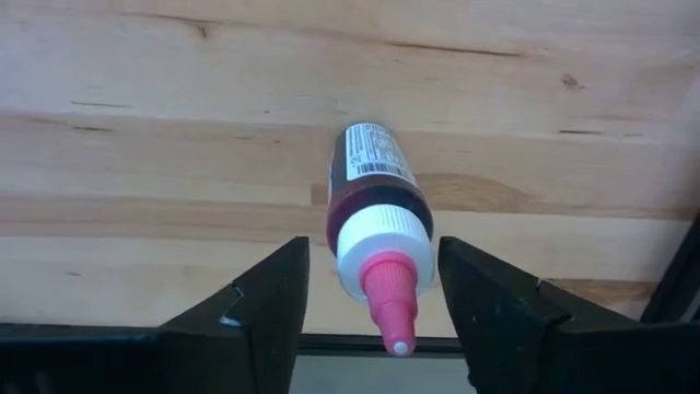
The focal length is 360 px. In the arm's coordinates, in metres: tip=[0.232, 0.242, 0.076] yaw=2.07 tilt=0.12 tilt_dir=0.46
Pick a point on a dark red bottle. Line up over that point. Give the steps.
Dark red bottle: at (366, 174)
Spot straight below the gripper: (383, 256)
Error right in the image ≈ -0.005 m
Error up in the image ≈ 0.018 m
Image right, in the arm's axes = (cos(yaw), sin(yaw)) = (cos(2.07), sin(2.07)) = (-0.479, 0.878)
Image up, in the arm's axes = (-sin(yaw), cos(yaw)) = (-0.878, -0.479)
Move = error right · image right + error up · image up = -0.005 · (-0.479, 0.878) + 0.018 · (-0.878, -0.479) = (-0.013, -0.013) m
Goal = tip + move = (0.232, 0.242) + (-0.013, -0.013) = (0.219, 0.229) m
Distance to move = √((-0.013)² + (-0.013)²) = 0.018 m
Lined up to begin with (within 0.02 m)? 0.018 < 0.02, so yes
